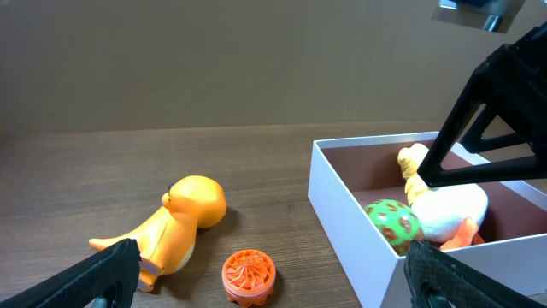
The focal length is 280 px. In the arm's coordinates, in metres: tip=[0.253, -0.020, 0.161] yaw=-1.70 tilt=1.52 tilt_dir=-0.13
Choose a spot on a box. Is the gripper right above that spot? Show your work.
Box: at (355, 178)
Where the gripper would land: below the image
Offset right in the image ≈ 0.123 m
Offset up in the image ≈ 0.271 m
Image right, in the arm's axes = (cos(yaw), sin(yaw)) = (cos(-1.70), sin(-1.70)) = (-0.129, -0.992)
Image up, in the arm's axes = (-sin(yaw), cos(yaw)) = (0.992, -0.129)
Move = offset right × image right + offset up × image up = 0.123 × (-0.129, -0.992) + 0.271 × (0.992, -0.129) = (0.253, -0.157) m
Target = tip + move = (0.253, -0.020) + (0.253, -0.157) = (0.506, -0.177) m
Length of the move = √(0.253² + (-0.157)²) = 0.298 m
Lined up (within 0.02 m)? 0.298 ≥ 0.02, so no
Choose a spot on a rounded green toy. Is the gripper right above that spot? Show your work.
Rounded green toy: at (396, 222)
Where the gripper would land: below the image
Offset right in the image ≈ 0.127 m
Offset up in the image ≈ 0.146 m
Image right, in the arm's axes = (cos(yaw), sin(yaw)) = (cos(-1.70), sin(-1.70)) = (-0.129, -0.992)
Image up, in the arm's axes = (-sin(yaw), cos(yaw)) = (0.992, -0.129)
Move = offset right × image right + offset up × image up = 0.127 × (-0.129, -0.992) + 0.146 × (0.992, -0.129) = (0.128, -0.145) m
Target = tip + move = (0.253, -0.020) + (0.128, -0.145) = (0.381, -0.165) m
Length of the move = √(0.128² + (-0.145)²) = 0.193 m
Lined up (within 0.02 m)? 0.193 ≥ 0.02, so no
